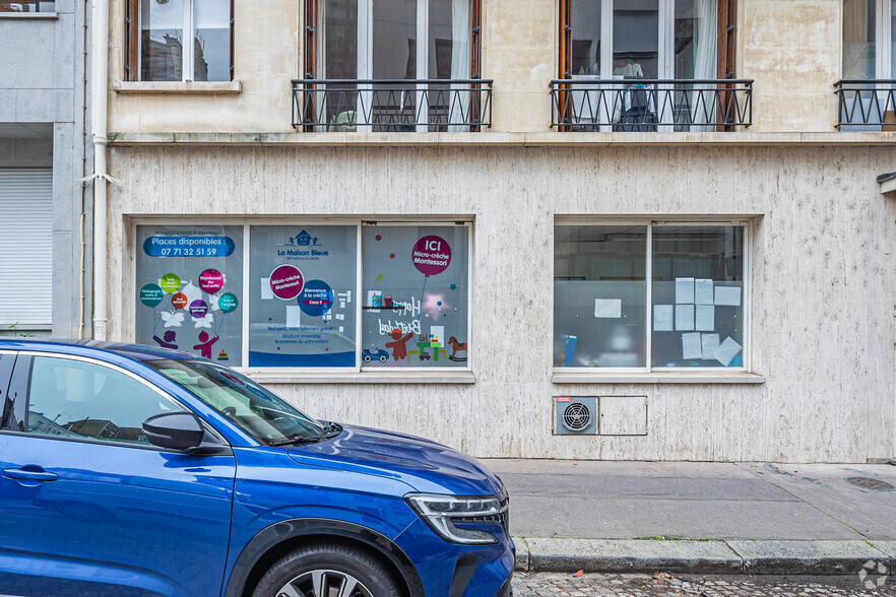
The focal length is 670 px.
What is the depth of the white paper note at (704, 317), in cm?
857.8
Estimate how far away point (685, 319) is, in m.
8.578
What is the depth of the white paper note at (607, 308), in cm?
856.2
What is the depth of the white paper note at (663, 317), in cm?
857.0
